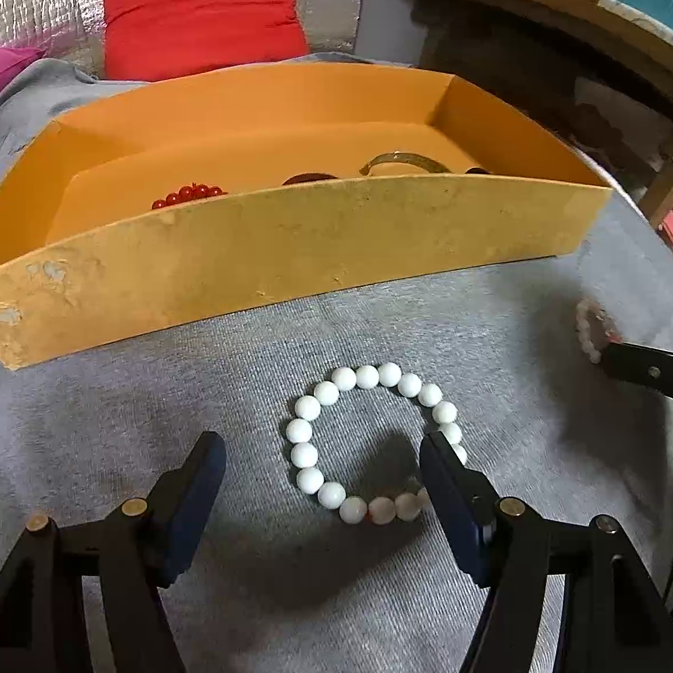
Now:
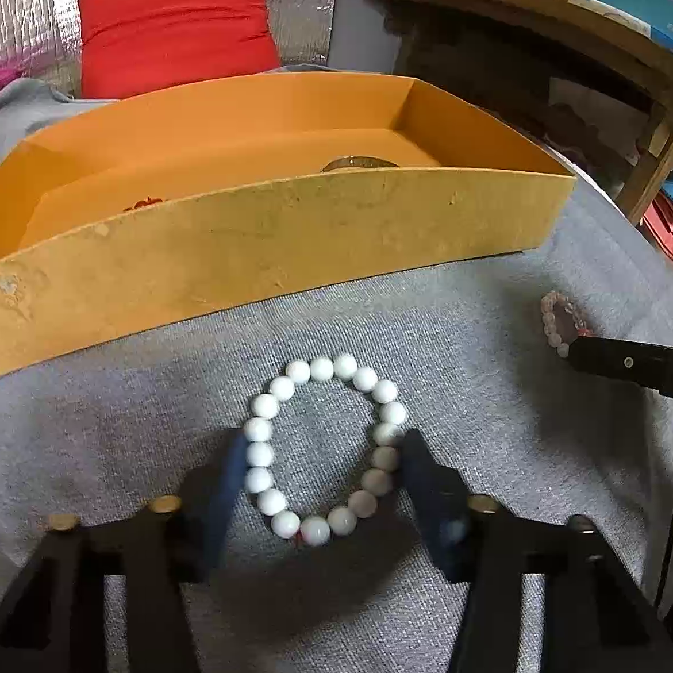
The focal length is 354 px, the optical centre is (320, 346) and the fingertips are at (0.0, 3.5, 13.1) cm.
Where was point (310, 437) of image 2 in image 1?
[370, 434]
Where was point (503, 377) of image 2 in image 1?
[542, 380]
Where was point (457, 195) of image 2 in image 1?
[510, 204]
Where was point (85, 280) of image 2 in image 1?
[143, 269]
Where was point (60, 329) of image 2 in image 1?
[108, 317]
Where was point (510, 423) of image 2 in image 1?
[549, 422]
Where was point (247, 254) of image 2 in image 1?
[313, 250]
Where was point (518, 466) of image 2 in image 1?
[553, 465]
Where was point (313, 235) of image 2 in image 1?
[377, 235]
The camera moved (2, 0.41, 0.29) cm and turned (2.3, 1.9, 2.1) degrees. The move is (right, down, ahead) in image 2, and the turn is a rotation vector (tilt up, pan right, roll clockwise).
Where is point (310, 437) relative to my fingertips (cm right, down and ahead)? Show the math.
Match in image 1: (370, 434)
Lens distortion: small
With the camera's turn undone = (370, 434) rotated by (-2.3, -1.9, -2.1) degrees = (362, 447)
Shift in x = 362 - 310 = 52 px
Pixels from centre = 362 - 320 = 42 px
Depth = (focal length * move right - pixels from centre * move ahead) / shift = (354 * 2 - 42 * 0.29) / 52 = (708 - 12.18) / 52 = 695.82 / 52 = 13.4 cm
Right of the camera = (x - centre x) * depth / focal length = (310 - 320) * 13.4 / 354 = -0.4 cm
Down from the camera = (y - centre y) * depth / focal length = (437 - 346) * 13.4 / 354 = 3.4 cm
Offset = (right, down, depth) - fingertips = (-0.4, 3.4, 13.4) - (0.0, 3.5, 13.1) = (-0.4, -0.1, 0.3) cm
Between the fingers? yes
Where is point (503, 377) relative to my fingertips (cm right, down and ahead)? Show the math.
Match in image 1: (542, 380)
Lens distortion: too large to triangulate
Depth by eye ~ 15.0 cm
Right of the camera ~ 8.6 cm
Down from the camera ~ 1.5 cm
Offset = (right, down, depth) - fingertips = (8.6, 1.5, 15.0) - (0.0, 3.5, 13.1) = (8.6, -2.0, 1.9) cm
Between the fingers? no
